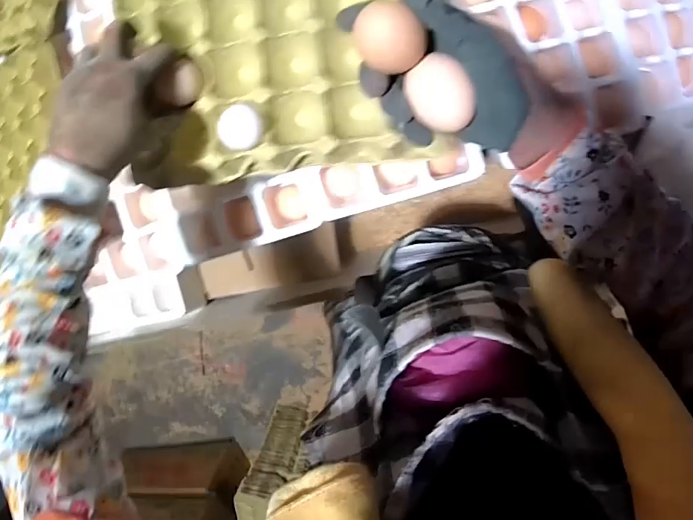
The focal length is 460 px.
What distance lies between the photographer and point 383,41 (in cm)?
22.1

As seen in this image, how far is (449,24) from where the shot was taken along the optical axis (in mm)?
225

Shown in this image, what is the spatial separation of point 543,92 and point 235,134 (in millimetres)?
235

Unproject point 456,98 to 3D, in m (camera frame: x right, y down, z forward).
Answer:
(0.064, -0.092, 0.247)

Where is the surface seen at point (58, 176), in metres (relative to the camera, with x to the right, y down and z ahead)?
(-0.191, -0.049, 0.255)

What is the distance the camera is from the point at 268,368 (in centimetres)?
150.9

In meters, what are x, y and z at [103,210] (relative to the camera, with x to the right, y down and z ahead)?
(-0.310, -0.055, 0.522)

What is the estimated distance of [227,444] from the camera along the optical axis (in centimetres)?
155.8

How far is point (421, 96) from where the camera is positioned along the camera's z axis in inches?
9.95

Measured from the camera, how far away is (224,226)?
0.525 meters

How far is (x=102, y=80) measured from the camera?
27.7 centimetres

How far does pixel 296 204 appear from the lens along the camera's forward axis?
0.511m

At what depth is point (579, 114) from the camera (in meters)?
0.243

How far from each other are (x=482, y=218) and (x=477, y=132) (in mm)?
427
